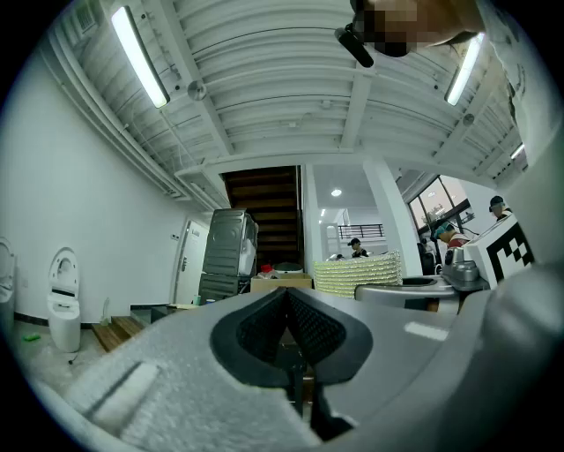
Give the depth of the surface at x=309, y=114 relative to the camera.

53 in or so.

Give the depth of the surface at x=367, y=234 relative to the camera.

117 in or so.

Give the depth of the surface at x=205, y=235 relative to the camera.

135 in or so.

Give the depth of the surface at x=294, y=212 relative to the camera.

100 in or so.

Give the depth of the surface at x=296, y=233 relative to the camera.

108 in or so.

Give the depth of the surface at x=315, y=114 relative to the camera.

53 in or so.

